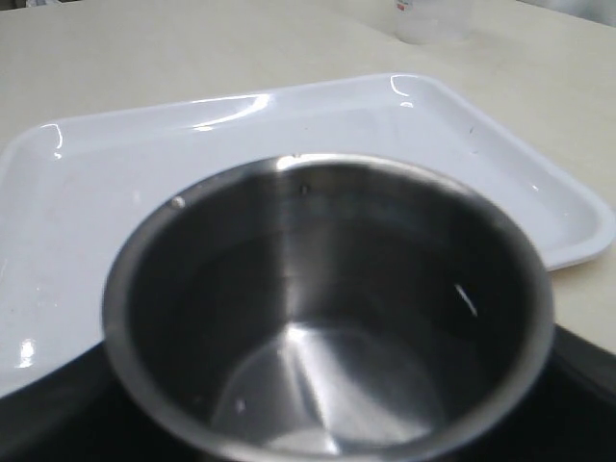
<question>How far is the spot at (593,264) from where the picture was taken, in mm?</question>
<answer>198 millimetres</answer>
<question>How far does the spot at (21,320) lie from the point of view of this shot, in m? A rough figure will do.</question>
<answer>0.18 metres</answer>
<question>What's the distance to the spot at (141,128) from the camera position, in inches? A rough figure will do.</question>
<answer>11 inches</answer>
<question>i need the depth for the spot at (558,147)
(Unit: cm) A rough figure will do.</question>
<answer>27 centimetres</answer>
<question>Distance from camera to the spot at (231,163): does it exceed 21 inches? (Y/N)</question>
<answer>N</answer>
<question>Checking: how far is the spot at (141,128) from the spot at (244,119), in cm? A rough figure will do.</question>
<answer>6 centimetres</answer>
